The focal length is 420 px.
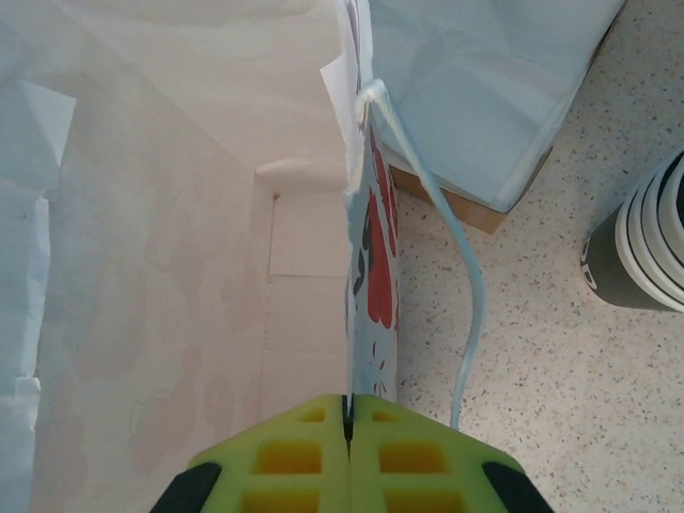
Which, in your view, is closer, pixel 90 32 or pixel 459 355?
pixel 90 32

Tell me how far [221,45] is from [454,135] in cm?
17.9

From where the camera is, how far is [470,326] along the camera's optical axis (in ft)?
1.070

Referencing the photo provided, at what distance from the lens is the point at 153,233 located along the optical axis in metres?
0.218

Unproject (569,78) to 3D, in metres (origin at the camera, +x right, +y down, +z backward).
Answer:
(0.163, -0.131, -0.299)

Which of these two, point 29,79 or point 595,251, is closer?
point 29,79

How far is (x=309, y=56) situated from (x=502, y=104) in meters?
0.178

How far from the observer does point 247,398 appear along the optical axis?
318mm

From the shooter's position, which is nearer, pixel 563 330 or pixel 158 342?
pixel 158 342

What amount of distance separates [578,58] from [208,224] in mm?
287

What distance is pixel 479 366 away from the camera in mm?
321

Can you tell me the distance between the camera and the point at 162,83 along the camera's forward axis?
8.34 inches

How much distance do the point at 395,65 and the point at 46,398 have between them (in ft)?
1.009

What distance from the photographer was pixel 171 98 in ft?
0.730

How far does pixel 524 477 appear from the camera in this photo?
59 mm

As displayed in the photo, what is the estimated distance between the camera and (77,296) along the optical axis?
17.6cm

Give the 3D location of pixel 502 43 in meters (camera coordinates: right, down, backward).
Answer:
(0.118, -0.162, -0.308)
